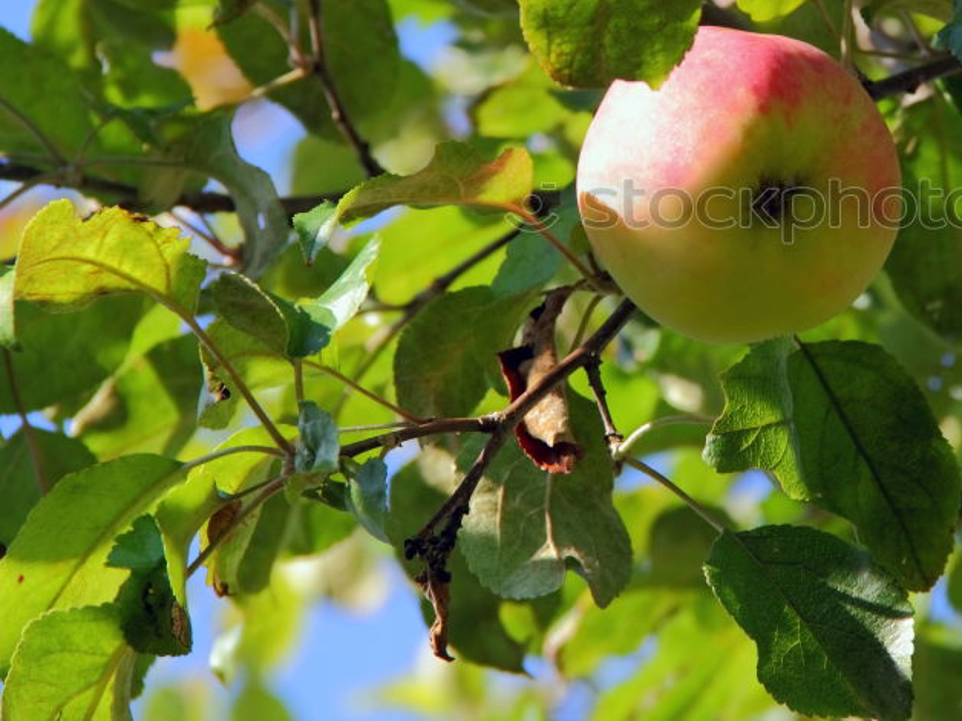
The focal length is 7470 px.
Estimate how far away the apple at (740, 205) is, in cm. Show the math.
Edge pixels: (576, 185), (902, 185)
Actual size ≈ 6.6 cm
Size in pixels = 902 - 576 = 326 px
Depth = focal length * actual size / size in pixels = 7470 * 6.6 / 326 = 151.2 cm
